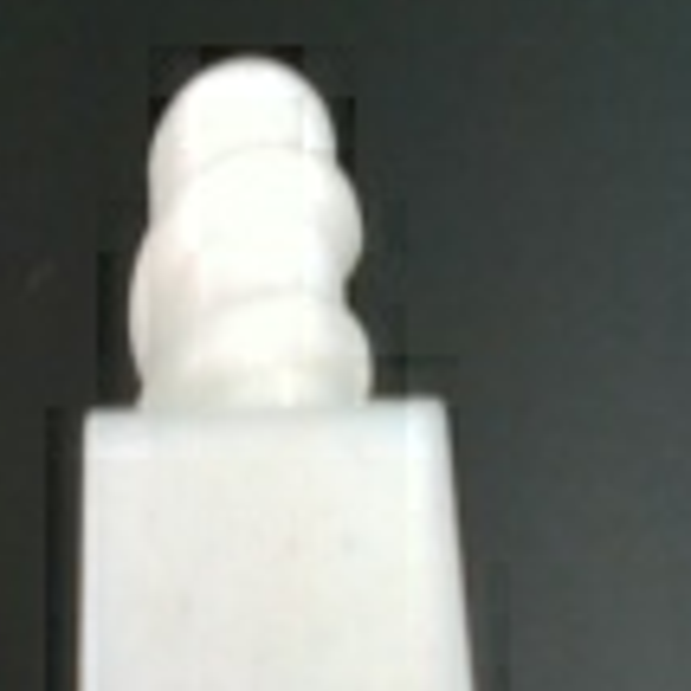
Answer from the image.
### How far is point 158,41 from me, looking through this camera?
The depth is 19.3 centimetres.

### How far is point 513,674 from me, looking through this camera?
The depth is 16.9 centimetres.

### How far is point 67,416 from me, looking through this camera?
The depth is 16.9 centimetres.

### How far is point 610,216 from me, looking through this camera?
The depth is 19.8 centimetres.

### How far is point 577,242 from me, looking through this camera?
The depth is 19.5 centimetres.

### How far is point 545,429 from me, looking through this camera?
The depth is 18.3 centimetres.

